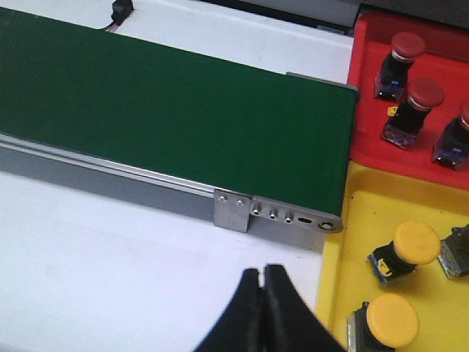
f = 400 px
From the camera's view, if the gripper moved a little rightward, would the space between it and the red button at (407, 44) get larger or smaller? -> Smaller
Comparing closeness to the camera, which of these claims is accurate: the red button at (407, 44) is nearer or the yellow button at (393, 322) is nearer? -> The yellow button is nearer
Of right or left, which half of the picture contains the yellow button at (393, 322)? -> Right
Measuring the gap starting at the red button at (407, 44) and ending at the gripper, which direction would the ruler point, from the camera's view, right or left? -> Left
